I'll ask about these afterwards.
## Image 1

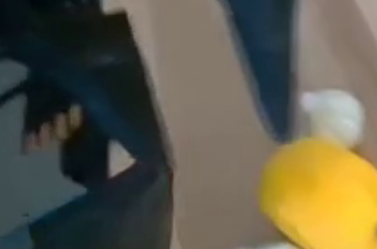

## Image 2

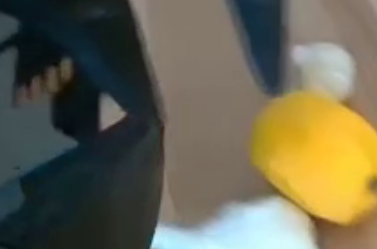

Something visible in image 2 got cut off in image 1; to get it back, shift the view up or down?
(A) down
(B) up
A
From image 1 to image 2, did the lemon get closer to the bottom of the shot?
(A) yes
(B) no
B
